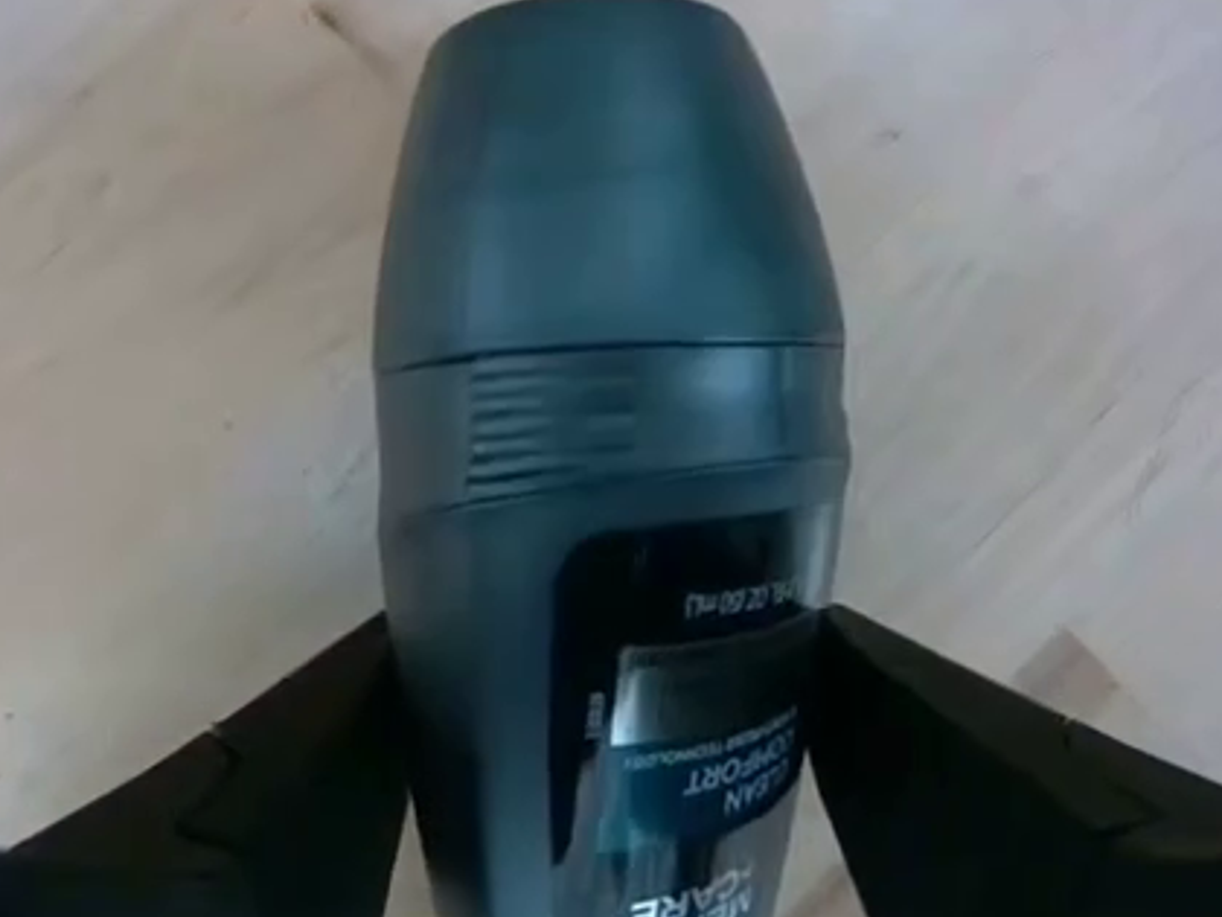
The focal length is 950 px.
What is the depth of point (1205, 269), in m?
0.119
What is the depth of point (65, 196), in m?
0.115
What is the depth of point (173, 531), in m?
0.114
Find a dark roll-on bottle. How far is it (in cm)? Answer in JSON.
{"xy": [615, 461], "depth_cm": 8.0}
